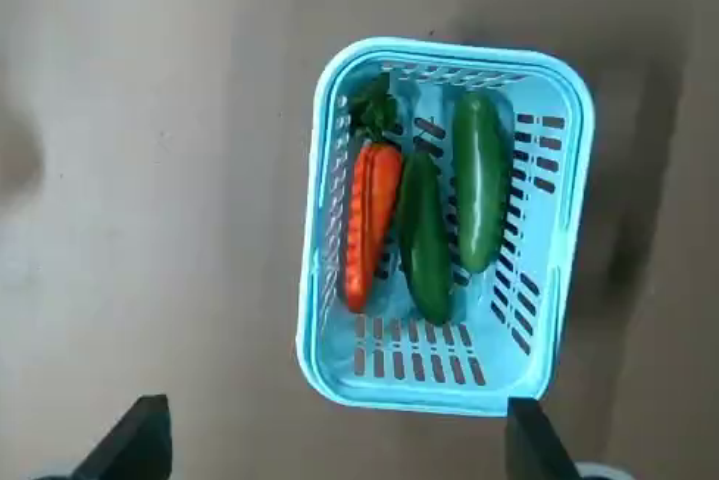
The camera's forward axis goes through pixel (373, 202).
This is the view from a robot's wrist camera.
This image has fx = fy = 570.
Operator: From the spot where the gripper fingertips meet, where is the slender green vegetable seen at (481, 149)? I want three numbers in centimeters, along the camera axes x forward, y right, z down.
Robot: 36.2, 10.6, -10.3
Operator: where's the carrot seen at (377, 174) relative to the fingertips? xyz in centimeters, axes x forward, y right, z down
Robot: 36.1, 1.1, -8.0
